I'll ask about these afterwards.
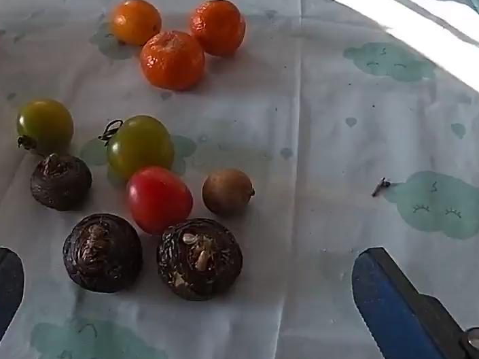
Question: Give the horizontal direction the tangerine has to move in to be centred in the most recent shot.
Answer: Right

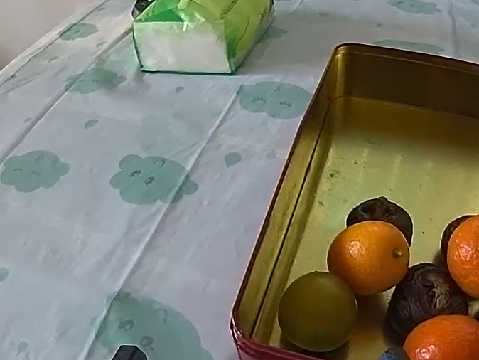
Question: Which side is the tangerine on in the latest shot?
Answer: Right

